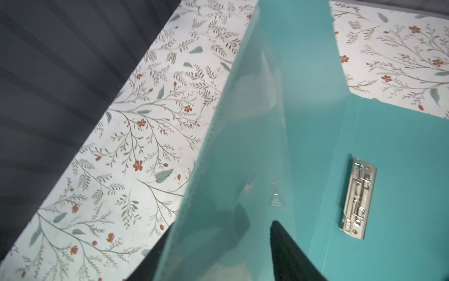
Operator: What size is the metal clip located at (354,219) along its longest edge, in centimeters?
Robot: 9 cm
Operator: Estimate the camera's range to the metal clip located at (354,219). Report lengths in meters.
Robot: 0.20 m
